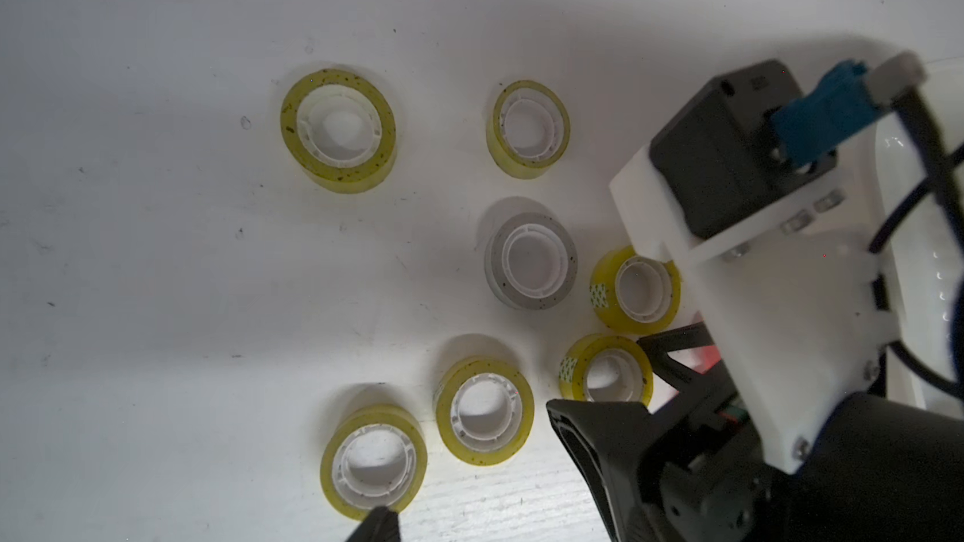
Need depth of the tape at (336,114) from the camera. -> The camera's distance to the tape at (336,114) comes out to 18.8 centimeters.
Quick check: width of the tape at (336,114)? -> To fit around the tape at (336,114), the fingers should spread 4.7 centimeters.
